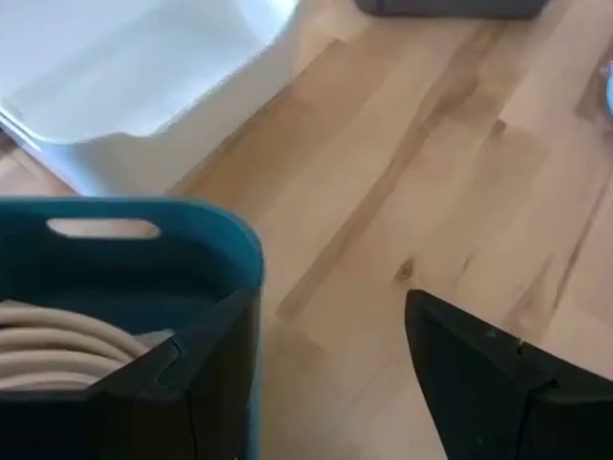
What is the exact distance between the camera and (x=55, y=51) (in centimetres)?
27.9

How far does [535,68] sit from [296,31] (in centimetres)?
21.4

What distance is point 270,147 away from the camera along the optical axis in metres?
0.29

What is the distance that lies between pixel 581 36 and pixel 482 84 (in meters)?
0.13

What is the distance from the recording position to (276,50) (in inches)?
10.60

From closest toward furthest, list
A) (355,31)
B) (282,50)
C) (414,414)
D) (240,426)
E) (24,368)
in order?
(240,426) < (24,368) < (414,414) < (282,50) < (355,31)

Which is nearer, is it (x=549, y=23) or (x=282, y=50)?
(x=282, y=50)

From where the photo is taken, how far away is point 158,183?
0.807 feet

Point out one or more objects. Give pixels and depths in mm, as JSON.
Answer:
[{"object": "teal bin", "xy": [75, 257], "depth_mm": 198}]

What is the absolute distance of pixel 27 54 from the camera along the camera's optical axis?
0.26 meters

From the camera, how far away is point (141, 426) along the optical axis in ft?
0.14

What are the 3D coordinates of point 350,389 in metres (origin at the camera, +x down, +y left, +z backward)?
(0.084, -0.023, -0.218)

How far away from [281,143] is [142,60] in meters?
0.13

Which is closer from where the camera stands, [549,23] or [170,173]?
[170,173]

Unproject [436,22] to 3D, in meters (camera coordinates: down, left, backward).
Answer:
(-0.187, -0.117, -0.377)

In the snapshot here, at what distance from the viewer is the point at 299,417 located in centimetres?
20.9

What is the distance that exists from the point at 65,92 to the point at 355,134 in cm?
21.0

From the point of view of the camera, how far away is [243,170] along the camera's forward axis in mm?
280
